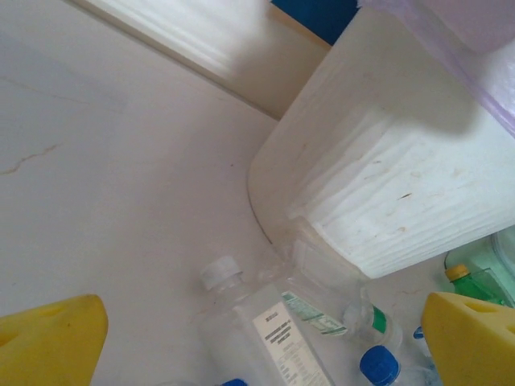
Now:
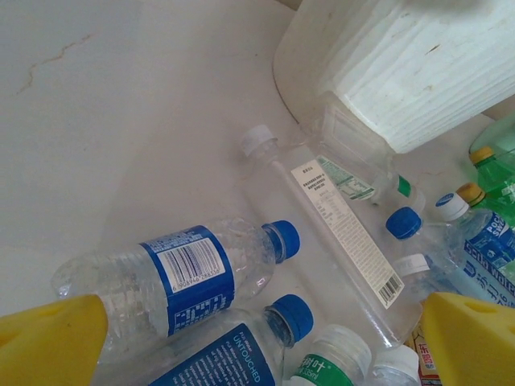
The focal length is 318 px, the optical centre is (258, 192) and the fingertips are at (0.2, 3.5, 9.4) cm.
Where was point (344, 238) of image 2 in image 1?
out of view
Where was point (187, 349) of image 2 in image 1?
out of view
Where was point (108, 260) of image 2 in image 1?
out of view
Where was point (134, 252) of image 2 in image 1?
out of view
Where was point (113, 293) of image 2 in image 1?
out of view
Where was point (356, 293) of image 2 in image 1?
out of view
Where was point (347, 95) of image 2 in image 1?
[319, 223]
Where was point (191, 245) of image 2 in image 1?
out of view
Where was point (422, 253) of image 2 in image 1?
out of view
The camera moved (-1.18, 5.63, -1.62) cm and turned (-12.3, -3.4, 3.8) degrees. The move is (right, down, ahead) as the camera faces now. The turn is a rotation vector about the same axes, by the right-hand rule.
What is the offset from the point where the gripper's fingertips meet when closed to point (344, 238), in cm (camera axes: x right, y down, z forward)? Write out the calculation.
Match in image 1: out of view, so can't triangulate
Depth by eye ≈ 24.2 cm
Right of the camera = (x - centre x) × depth / focal length = (344 - 258) × 24.2 / 318 = 6.5 cm
Down from the camera = (y - centre y) × depth / focal length = (238 - 192) × 24.2 / 318 = 3.5 cm
Offset = (right, down, depth) - fingertips = (6.5, 3.5, 24.2) - (0.2, 3.5, 9.4) = (6.3, 0.0, 14.8) cm
Between the fingers? no
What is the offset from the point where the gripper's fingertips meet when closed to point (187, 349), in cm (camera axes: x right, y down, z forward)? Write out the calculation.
Match in image 1: out of view, so can't triangulate
Depth by eye ≈ 17.0 cm
Right of the camera = (x - centre x) × depth / focal length = (187 - 258) × 17.0 / 318 = -3.8 cm
Down from the camera = (y - centre y) × depth / focal length = (349 - 192) × 17.0 / 318 = 8.4 cm
Offset = (right, down, depth) - fingertips = (-3.8, 8.4, 17.0) - (0.2, 3.5, 9.4) = (-4.0, 4.9, 7.6) cm
Between the fingers? no
